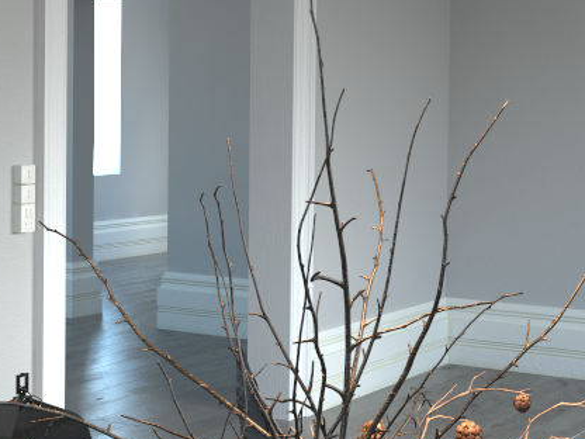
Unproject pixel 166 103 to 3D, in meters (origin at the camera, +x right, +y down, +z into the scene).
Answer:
(-1.20, -1.12, 12.07)

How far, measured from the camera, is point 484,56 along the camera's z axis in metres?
6.58

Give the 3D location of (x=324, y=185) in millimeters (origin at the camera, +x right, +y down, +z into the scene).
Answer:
(146, -158, 5691)

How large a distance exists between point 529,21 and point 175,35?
7.69ft

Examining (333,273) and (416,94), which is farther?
(416,94)

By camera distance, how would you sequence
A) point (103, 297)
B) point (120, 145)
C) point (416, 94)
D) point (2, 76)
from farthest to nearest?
point (120, 145) → point (103, 297) → point (416, 94) → point (2, 76)

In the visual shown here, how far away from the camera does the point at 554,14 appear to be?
20.8ft

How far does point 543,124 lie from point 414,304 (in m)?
1.16

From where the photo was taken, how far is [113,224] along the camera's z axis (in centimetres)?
1150

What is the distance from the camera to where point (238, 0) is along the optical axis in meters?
7.43

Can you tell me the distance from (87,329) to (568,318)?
3.04m

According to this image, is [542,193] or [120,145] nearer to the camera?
[542,193]

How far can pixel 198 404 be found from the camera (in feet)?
19.2

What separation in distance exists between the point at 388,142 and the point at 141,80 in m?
5.95

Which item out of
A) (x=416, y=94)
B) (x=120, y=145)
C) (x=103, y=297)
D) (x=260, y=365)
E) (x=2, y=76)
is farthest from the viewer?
(x=120, y=145)

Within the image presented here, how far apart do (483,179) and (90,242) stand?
9.75 ft

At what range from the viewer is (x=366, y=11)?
592 cm

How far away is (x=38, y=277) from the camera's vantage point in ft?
13.8

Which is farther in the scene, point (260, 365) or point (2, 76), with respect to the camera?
point (260, 365)

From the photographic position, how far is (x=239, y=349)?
1346 mm

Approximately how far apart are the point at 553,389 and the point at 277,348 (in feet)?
4.93

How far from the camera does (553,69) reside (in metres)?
6.37

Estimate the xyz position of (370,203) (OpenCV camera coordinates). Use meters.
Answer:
(0.38, -0.08, 6.06)
